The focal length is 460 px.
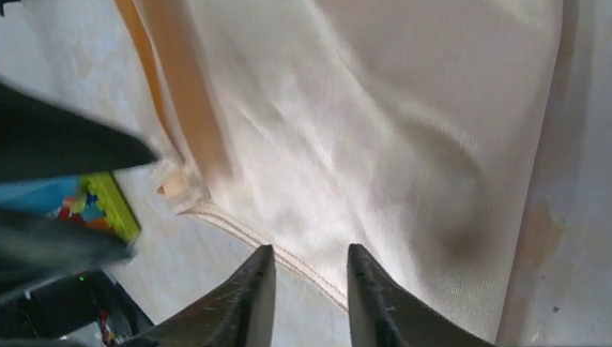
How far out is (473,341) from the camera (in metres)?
0.075

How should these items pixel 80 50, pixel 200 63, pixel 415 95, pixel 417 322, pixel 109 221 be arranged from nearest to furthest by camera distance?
pixel 417 322 → pixel 415 95 → pixel 200 63 → pixel 80 50 → pixel 109 221

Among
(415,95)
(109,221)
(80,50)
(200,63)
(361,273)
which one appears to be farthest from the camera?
(109,221)

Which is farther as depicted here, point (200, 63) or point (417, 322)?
point (200, 63)

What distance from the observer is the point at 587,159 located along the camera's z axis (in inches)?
4.49

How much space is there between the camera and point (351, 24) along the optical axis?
0.156m

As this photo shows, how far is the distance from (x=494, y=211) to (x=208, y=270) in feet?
0.724

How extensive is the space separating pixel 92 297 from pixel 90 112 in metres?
0.244

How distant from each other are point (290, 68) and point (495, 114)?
8.7 centimetres

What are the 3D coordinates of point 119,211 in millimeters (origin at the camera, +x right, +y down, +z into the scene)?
(-152, 31, 381)

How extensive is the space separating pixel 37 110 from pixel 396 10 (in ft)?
0.366

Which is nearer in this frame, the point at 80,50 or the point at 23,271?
the point at 23,271

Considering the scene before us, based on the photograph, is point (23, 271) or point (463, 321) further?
point (463, 321)

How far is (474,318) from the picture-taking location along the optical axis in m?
0.153

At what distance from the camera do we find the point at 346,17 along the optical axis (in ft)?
0.515

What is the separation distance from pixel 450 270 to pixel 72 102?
0.375 m

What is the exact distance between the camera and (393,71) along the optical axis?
0.491ft

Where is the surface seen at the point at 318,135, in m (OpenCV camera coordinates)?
(0.005, -0.015, 0.186)

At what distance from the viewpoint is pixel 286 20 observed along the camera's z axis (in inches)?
7.10

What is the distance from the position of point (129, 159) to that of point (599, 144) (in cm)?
13.7

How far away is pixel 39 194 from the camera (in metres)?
0.383

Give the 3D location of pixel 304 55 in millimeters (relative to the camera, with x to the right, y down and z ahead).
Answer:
(0, -45, 178)

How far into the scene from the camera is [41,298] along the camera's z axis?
49.9 cm
